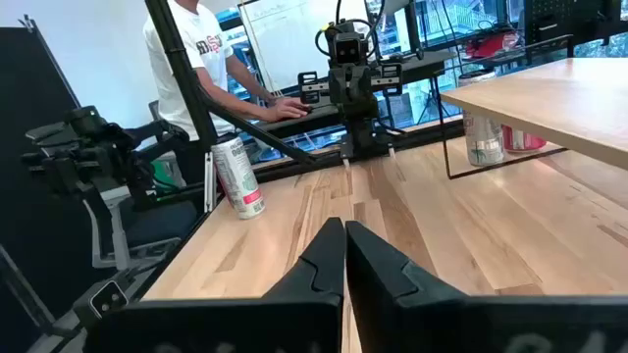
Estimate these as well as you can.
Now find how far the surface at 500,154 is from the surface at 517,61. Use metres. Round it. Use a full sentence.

distance from the surface at 517,61 to the surface at 500,154 is roughly 2.1 m

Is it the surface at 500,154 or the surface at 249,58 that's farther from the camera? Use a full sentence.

Looking at the surface at 500,154 and the surface at 249,58, the one further back is the surface at 249,58.

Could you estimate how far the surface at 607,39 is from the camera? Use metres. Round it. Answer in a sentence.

The distance from the camera to the surface at 607,39 comes out to 2.1 m.

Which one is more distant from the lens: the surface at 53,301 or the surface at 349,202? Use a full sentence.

Comparing how far the surface at 53,301 and the surface at 349,202 are from the camera, the farther is the surface at 53,301.

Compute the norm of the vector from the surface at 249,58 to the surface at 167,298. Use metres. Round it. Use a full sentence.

The direct distance between the surface at 249,58 and the surface at 167,298 works out to 3.4 m.

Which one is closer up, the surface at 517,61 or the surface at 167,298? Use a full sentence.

Measured from the camera, the closer of the surface at 517,61 and the surface at 167,298 is the surface at 167,298.

